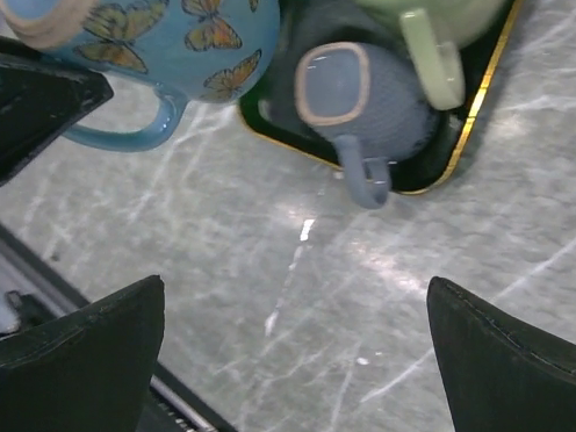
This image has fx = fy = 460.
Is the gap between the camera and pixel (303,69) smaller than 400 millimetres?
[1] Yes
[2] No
[1] Yes
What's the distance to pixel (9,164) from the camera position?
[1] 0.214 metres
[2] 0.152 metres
[1] 0.214 metres
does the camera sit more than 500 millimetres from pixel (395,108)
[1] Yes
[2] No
[2] No
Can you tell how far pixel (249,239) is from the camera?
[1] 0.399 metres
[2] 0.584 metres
[1] 0.399 metres
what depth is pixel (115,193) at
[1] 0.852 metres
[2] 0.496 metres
[2] 0.496 metres
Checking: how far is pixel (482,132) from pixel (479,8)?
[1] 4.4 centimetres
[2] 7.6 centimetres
[2] 7.6 centimetres
